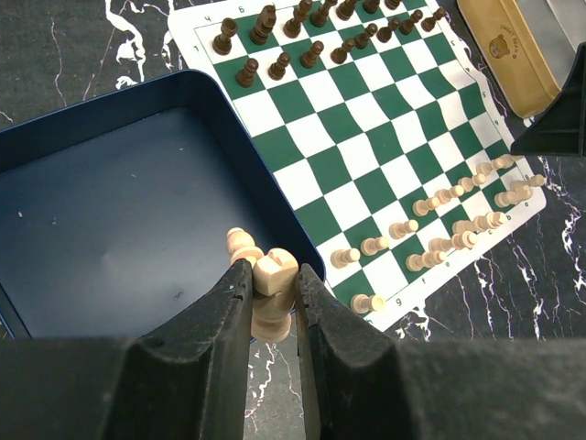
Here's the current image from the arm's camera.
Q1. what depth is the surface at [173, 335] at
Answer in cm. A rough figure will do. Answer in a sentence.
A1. From where the picture was taken, the surface at [173, 335] is about 8 cm away.

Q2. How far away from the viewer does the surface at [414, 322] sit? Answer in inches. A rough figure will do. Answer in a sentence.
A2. The depth of the surface at [414, 322] is 14 in.

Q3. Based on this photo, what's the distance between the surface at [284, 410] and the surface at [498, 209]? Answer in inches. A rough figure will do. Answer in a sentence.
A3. The distance from the surface at [284, 410] to the surface at [498, 209] is 13 in.

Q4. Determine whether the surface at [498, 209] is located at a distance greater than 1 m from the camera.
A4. Nope

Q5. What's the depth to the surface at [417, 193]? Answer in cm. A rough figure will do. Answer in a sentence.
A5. The distance from the camera to the surface at [417, 193] is 41 cm.

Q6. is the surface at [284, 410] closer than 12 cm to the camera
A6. Nope

